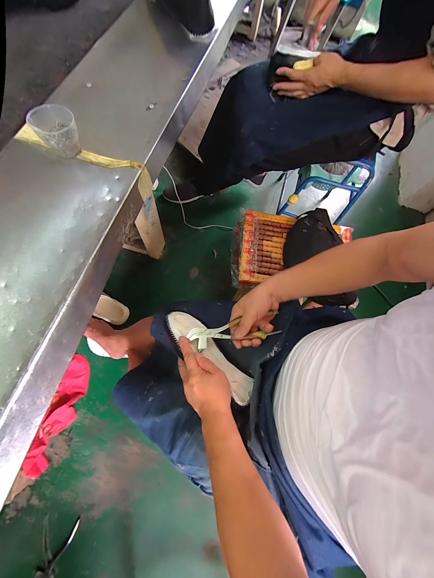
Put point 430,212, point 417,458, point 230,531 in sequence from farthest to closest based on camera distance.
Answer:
1. point 430,212
2. point 230,531
3. point 417,458

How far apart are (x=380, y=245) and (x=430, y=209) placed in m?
1.286

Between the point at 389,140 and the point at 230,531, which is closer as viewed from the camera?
the point at 230,531

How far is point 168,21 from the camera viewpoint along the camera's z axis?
527 mm

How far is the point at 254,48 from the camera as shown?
65.02 inches

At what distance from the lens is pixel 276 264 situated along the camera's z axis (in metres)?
0.611

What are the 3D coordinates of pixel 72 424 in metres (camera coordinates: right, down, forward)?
(-0.551, 0.518, 0.803)

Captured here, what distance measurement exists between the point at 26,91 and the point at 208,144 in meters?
0.621

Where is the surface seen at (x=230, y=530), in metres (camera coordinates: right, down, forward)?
(0.017, 0.294, 0.256)

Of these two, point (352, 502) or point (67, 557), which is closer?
point (352, 502)

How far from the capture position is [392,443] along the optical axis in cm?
18.3

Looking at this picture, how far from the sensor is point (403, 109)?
544 millimetres

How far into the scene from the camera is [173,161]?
119.5cm

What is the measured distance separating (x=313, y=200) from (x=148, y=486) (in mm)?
1528

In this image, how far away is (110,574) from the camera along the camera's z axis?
0.683 metres

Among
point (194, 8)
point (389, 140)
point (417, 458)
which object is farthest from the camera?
point (389, 140)

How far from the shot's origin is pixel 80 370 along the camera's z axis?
85.2 cm

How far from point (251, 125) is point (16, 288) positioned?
29.57 inches

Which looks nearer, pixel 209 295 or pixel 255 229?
pixel 255 229

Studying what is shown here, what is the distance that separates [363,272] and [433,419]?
24.8 centimetres

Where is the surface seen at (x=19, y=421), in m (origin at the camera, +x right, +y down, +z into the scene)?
(-0.246, 0.164, 0.261)

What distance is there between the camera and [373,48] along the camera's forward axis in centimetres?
58.8

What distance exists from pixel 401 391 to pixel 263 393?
0.648 feet
